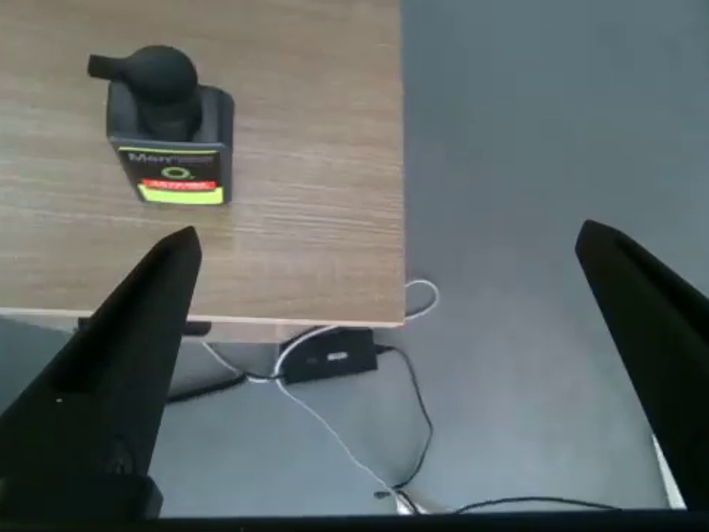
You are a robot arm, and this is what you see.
Operator: Distance from camera to pixel x=115, y=198: does it exceed 57 centimetres? (Y/N)
Robot: N.
Operator: Distance from camera to the black bottle at x=166, y=139: does it exceed 10 centimetres? (Y/N)
Robot: Y.
Operator: Distance from camera to pixel x=702, y=282: does it exceed 65 centimetres? (Y/N)
Robot: Y.
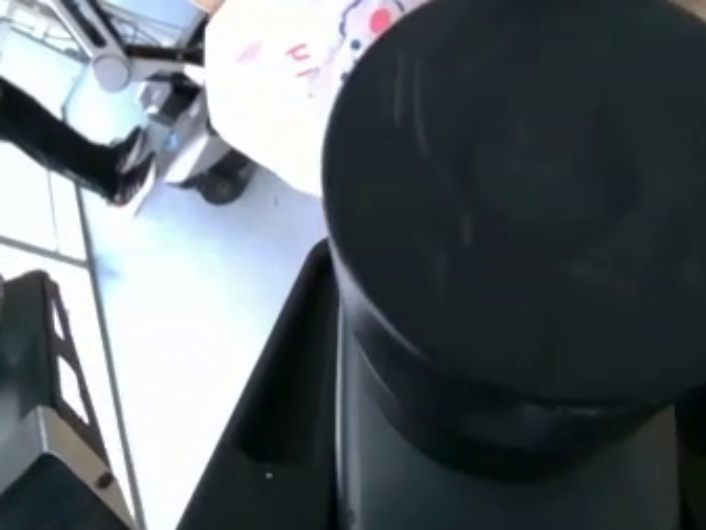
Operator: Distance from camera to pixel x=42, y=130: does it exceed 600 centimetres? (Y/N)
Robot: N.
Operator: Distance from camera to pixel x=1, y=518: does it exceed 70 centimetres? (Y/N)
Robot: N.
Operator: Distance from camera to pixel x=45, y=474: does it exceed 30 centimetres? (Y/N)
Robot: Y.
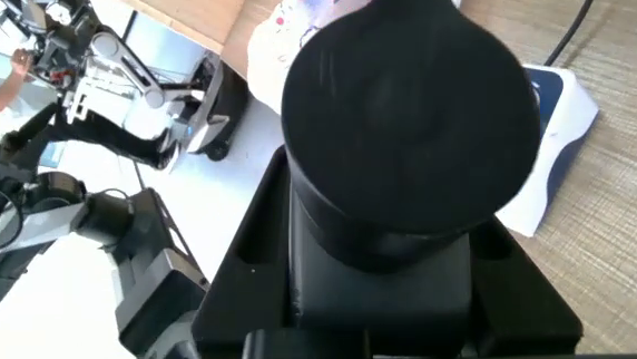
Operator: Distance from camera to the scanner at x=559, y=138: does it exceed 50 centimetres? (Y/N)
Robot: N.
Operator: Distance from camera to pixel x=513, y=34: does it exceed 14 centimetres? (Y/N)
Robot: Y.
Operator: Distance from camera to pixel x=625, y=83: does it exceed 60 centimetres? (Y/N)
Robot: N.
